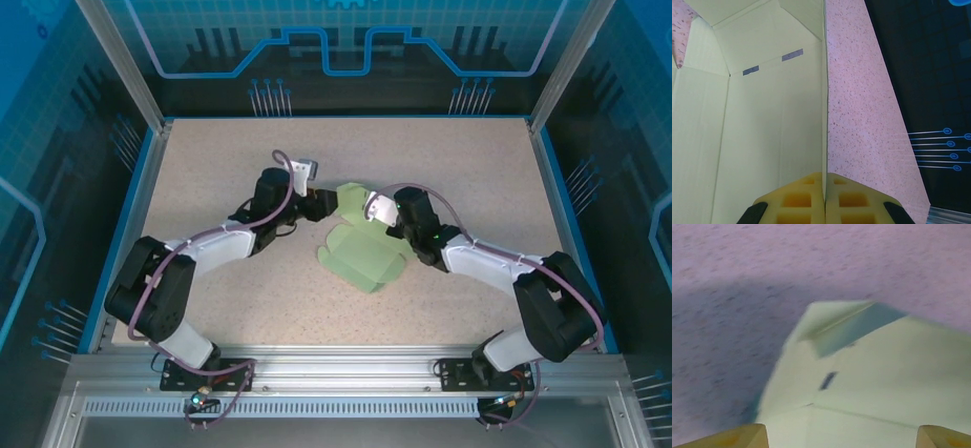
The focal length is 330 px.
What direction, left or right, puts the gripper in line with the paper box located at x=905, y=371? In this image, the paper box located at x=905, y=371 sits on the gripper's right.
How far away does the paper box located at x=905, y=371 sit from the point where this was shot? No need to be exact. The camera sees the paper box located at x=905, y=371 at a depth of 9 inches.
